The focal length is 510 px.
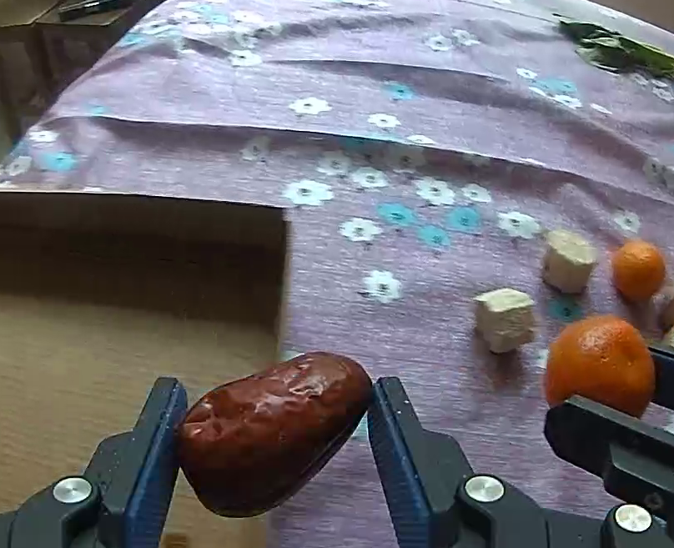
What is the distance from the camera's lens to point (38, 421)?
0.19m

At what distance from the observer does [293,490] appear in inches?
4.14

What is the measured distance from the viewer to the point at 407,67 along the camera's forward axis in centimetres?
39.6

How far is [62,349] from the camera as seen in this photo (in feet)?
0.71

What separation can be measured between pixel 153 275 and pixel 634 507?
0.769ft

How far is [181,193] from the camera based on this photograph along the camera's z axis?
296 millimetres

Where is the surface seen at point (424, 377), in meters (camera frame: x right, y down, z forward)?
(0.041, 0.048, 0.235)

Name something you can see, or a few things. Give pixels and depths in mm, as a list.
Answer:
- shallow cardboard box [80,329]: 225 mm
- tangerine [599,362]: 125 mm
- wrinkled dark-red date [272,433]: 98 mm

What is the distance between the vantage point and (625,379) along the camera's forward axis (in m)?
0.12

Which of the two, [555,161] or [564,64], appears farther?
[564,64]

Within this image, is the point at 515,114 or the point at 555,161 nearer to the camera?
the point at 555,161

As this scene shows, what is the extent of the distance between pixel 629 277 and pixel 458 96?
20.3 cm

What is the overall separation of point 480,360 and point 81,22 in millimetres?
1273

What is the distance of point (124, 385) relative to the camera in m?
0.21

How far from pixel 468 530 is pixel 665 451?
59mm

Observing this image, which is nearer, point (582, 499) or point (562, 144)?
point (582, 499)

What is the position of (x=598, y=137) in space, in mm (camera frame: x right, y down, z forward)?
(213, -106, 365)

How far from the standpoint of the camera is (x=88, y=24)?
41.48 inches
